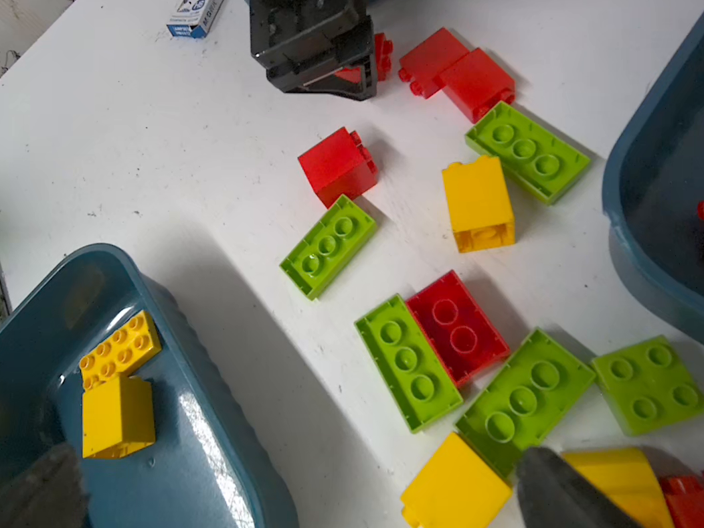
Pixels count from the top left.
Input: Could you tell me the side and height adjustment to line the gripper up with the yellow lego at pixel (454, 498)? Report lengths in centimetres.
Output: right: 7.2; down: 10.8
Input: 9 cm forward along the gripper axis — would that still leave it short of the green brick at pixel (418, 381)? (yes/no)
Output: yes
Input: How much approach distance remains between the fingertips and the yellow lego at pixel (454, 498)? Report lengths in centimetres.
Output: 6.2
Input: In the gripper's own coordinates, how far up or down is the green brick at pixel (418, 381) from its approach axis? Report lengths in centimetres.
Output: down: 10.1
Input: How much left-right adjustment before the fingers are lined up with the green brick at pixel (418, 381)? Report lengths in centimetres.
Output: right: 7.0
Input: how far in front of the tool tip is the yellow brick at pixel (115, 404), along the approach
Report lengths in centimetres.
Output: 14.5
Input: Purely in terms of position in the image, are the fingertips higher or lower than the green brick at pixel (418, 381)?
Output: lower
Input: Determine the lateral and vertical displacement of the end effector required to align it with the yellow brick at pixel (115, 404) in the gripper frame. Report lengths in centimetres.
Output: left: 11.3; down: 14.6
